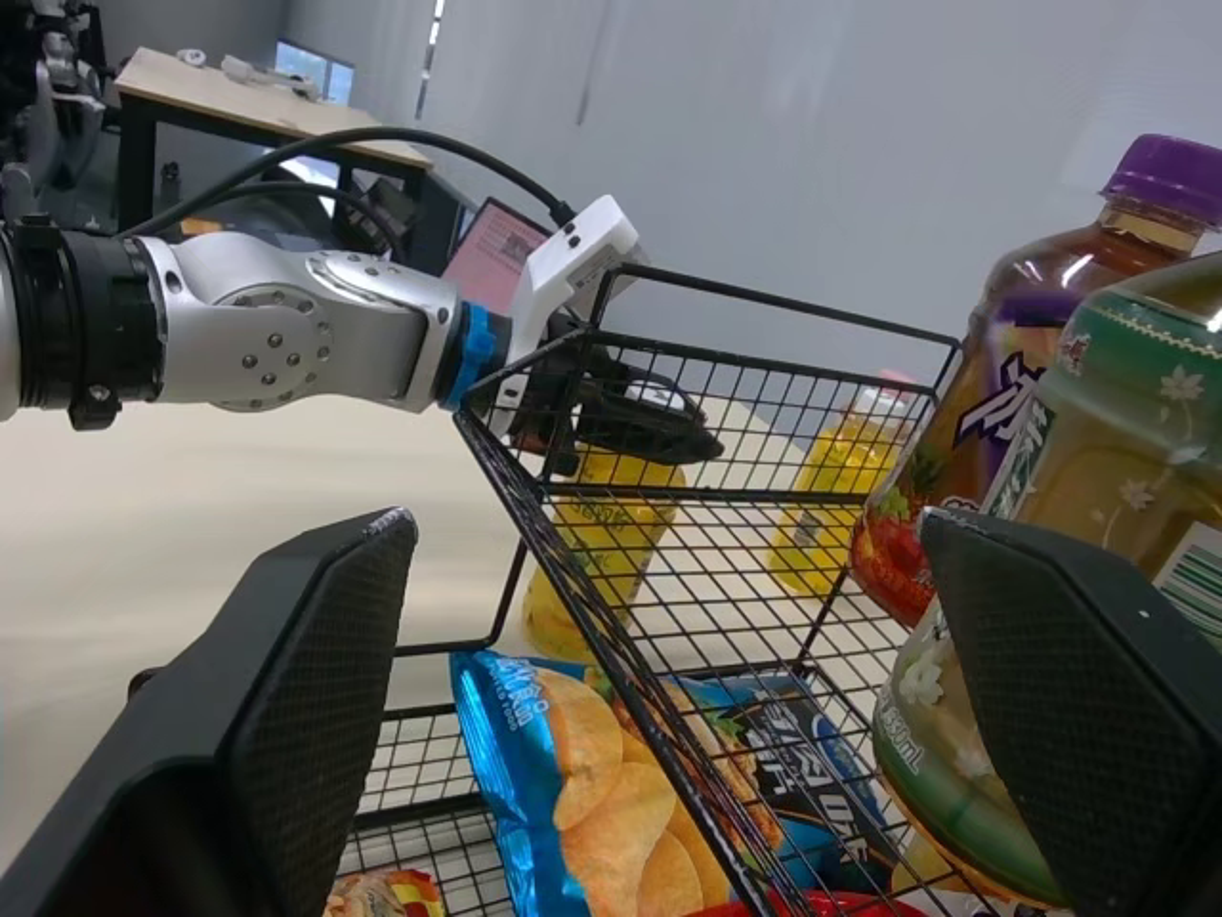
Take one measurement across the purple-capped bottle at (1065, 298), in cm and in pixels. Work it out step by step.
True size: about 15.0 cm
Opposite edges: (854, 577), (1186, 141)
Size in pixels = sqrt((1186 - 854)^2 + (577 - 141)^2) = 548 px
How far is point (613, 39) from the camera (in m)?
1.290
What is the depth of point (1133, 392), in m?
0.123
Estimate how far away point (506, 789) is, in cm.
24.9
